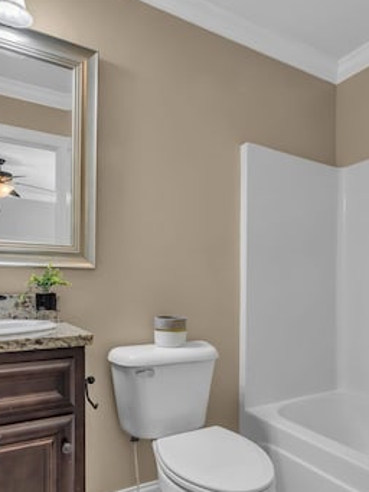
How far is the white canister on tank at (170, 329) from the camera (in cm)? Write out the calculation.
Opposite edges: (153, 332), (187, 332)
Physical size ≈ 14.9 cm
Size in the image = 187 - 153 = 34 px
Focal length ≈ 380 px
Depth = focal length · physical size / size in the image = 380 · 14.9 / 34 = 166.5 cm
